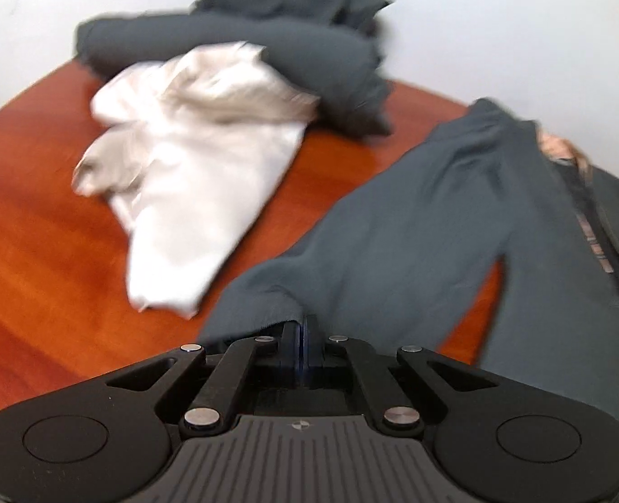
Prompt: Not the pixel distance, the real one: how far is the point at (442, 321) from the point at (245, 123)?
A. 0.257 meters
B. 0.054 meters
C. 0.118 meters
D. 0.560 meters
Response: A

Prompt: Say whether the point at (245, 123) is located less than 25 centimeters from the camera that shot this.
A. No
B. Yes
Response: A

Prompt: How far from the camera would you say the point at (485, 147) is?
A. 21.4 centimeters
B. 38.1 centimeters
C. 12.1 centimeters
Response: B

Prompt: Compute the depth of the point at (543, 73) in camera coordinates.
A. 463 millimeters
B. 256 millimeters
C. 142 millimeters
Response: A

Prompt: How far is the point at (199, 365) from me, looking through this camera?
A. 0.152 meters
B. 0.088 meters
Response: B

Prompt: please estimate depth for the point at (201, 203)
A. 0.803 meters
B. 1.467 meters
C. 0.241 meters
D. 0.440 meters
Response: C

